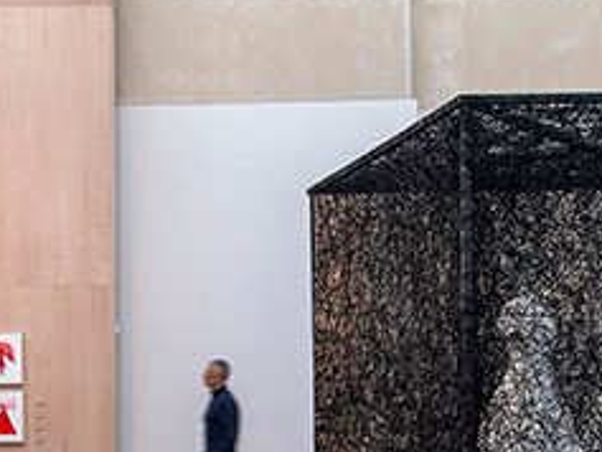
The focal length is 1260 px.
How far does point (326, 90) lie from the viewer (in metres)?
10.5

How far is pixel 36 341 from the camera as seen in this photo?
32.3 feet

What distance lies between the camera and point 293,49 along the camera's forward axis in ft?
34.6

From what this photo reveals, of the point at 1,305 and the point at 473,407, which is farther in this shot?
the point at 1,305

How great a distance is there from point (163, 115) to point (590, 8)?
3635 mm

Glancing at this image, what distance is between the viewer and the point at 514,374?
7.08m

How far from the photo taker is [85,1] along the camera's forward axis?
10.1 metres

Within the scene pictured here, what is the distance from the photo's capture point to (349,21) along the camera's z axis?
10496 millimetres

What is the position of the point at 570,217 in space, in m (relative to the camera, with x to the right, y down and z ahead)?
(1.46, -0.04, 7.01)

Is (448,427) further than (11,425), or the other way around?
(11,425)

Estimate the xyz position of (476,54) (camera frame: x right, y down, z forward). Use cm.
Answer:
(146, -143, 1080)

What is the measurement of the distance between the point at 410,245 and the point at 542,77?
4188mm

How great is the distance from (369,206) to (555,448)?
178 cm

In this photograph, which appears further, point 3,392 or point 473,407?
point 3,392

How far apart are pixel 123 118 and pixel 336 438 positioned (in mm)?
3667

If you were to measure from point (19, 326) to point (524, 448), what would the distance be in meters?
4.42

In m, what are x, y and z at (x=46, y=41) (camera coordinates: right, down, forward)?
(-2.03, -1.47, 10.07)

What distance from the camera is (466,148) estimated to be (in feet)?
19.7

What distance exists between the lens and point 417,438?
6.88m

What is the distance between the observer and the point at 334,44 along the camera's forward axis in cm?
1049

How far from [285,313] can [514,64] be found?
2.83 meters
